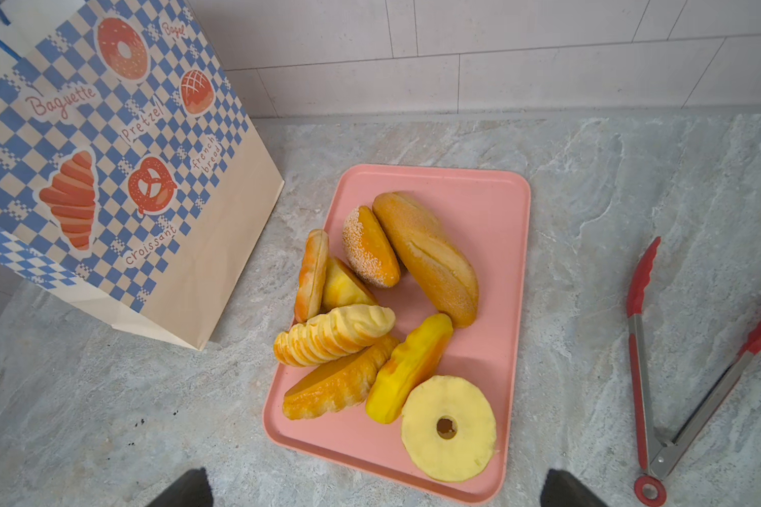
The span of the bread at <443, 273> from edge to edge is 0.06m.
Taking its longest dimension, the bread at <443, 273> measures about 0.18m.
In the comparison between the bread at <443, 273> and the pink tray, the closer to the camera is the bread.
